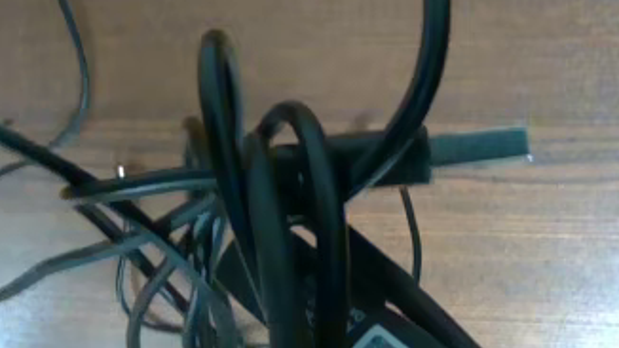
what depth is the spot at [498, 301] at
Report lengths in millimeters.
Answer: About 314mm.
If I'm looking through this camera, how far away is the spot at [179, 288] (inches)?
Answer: About 13.9in.
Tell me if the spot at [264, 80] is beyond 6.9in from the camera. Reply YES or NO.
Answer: YES.
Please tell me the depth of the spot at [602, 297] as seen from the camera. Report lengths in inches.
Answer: About 11.9in.
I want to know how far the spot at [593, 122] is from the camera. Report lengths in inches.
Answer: About 11.3in.
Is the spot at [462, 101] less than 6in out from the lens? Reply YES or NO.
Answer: NO.
